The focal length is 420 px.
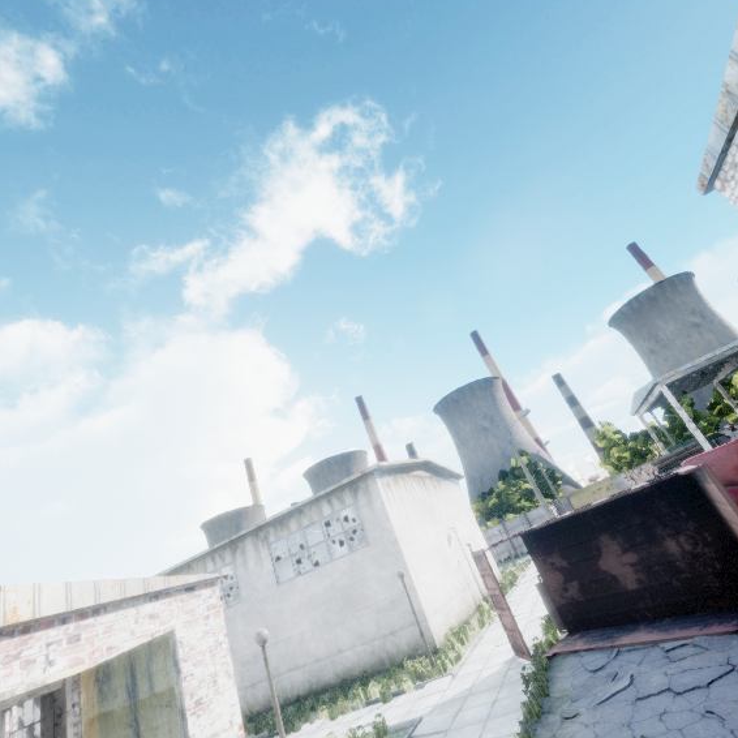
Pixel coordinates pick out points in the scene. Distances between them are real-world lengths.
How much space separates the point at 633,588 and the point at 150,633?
1189 cm

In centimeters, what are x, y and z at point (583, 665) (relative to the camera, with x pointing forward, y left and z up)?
(1014, -521, -717)

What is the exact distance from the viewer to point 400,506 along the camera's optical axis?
21421mm

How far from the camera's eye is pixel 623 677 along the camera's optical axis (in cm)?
870

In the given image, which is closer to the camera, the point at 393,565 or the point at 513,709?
the point at 513,709

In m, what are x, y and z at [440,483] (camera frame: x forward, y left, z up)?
(29.70, -5.10, -8.07)

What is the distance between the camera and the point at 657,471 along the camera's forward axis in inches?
1137

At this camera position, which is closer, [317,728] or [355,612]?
[317,728]

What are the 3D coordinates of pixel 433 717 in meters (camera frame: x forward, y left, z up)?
(10.67, -1.65, -8.82)

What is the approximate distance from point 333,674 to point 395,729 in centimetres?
928

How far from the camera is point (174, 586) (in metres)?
9.89

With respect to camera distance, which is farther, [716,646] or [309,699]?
[309,699]

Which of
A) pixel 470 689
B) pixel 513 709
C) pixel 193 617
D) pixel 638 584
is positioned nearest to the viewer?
pixel 513 709

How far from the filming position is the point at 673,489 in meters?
10.3

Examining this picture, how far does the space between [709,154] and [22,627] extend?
21736 mm

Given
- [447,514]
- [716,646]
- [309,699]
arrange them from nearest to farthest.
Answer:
[716,646] → [309,699] → [447,514]

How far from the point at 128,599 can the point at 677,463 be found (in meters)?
34.1

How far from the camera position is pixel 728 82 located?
11.4m

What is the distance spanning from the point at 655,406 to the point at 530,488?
55.1 ft

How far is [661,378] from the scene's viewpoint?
93.5 ft

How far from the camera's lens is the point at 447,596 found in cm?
2085

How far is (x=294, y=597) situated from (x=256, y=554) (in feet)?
10.2

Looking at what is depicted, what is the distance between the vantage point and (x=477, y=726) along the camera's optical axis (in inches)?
366
